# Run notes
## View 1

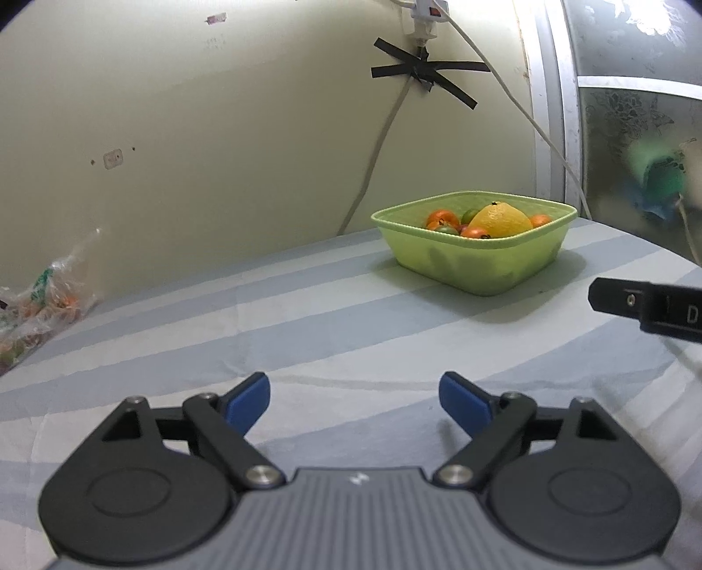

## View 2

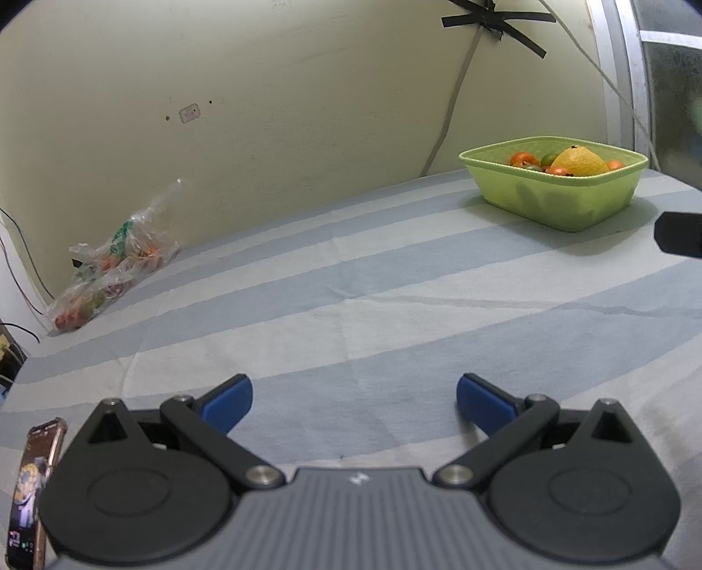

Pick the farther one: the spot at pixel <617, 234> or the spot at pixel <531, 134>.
The spot at pixel <531, 134>

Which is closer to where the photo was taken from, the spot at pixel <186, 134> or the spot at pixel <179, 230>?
The spot at pixel <186, 134>

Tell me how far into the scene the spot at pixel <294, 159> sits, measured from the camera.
17.9 inches

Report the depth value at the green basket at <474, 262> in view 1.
9.0 inches

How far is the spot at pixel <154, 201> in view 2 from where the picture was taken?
17.6 inches

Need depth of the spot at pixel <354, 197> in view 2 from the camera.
18.5 inches

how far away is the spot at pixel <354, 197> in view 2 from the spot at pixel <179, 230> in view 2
11.8 inches

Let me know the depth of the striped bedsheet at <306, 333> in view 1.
9.7 inches

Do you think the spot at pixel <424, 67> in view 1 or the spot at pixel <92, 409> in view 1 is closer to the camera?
The spot at pixel <92, 409> in view 1

